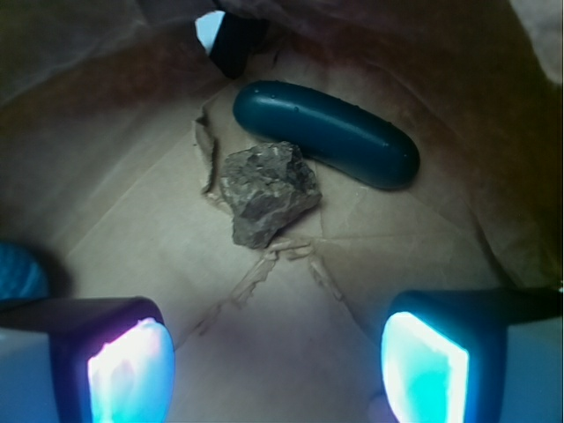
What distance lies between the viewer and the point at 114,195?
124 mm

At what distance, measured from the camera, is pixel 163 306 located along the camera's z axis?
0.11 m

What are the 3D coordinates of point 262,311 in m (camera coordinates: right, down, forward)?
(-0.002, 0.036, 0.109)

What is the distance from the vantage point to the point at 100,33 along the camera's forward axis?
0.08 meters

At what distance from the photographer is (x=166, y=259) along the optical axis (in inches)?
4.56

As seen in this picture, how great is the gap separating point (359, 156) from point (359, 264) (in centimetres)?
4.1

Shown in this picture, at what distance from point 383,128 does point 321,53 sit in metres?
0.04

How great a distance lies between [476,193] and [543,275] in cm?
3.7

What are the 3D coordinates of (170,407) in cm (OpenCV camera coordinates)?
(-3.6, 7.0, 10.2)

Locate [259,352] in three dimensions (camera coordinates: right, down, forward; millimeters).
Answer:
(-3, 50, 106)

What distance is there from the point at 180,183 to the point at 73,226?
0.05m

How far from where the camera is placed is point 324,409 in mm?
100

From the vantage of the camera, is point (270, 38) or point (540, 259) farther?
point (270, 38)

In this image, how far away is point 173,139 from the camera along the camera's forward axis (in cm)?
12.8

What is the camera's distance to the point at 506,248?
0.324 feet

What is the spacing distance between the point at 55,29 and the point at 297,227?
0.330 ft

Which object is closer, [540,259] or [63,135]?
[540,259]

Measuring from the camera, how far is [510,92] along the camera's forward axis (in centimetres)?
7.5

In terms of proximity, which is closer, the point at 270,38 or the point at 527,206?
the point at 527,206

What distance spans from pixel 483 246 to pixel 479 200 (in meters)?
0.02

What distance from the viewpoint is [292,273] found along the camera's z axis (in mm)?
112
